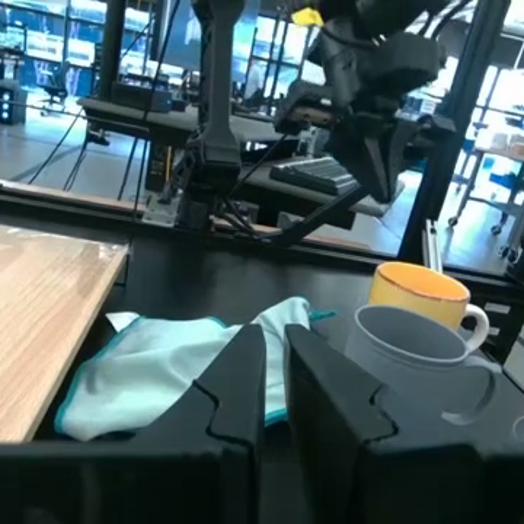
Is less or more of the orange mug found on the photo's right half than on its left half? More.
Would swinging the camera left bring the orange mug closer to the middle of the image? No.
